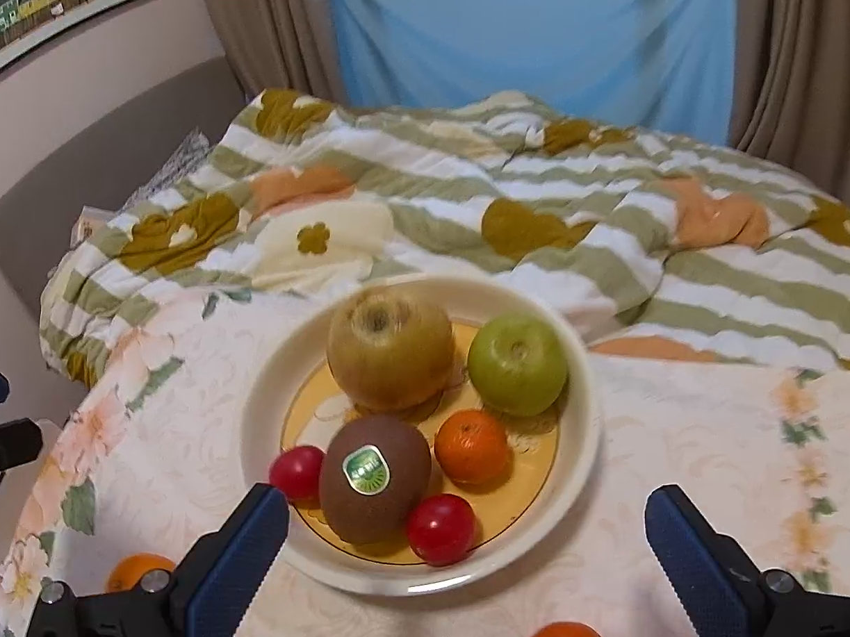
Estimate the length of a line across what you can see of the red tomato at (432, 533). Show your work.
Actual size: about 3.1 cm
Edges: (408, 541), (476, 519)
Apparent size = sqrt((476 - 408)^2 + (541 - 519)^2) = 71 px
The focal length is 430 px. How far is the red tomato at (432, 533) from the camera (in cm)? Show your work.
Depth = focal length * actual size / apparent size = 430 * 3.1 / 71 = 18.8 cm
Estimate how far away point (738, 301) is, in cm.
53.5
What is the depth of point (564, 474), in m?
0.19
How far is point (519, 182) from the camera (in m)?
0.81
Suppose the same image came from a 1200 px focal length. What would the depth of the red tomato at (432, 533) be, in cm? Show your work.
Depth = focal length * actual size / apparent size = 1200 * 3.1 / 71 = 52.4 cm
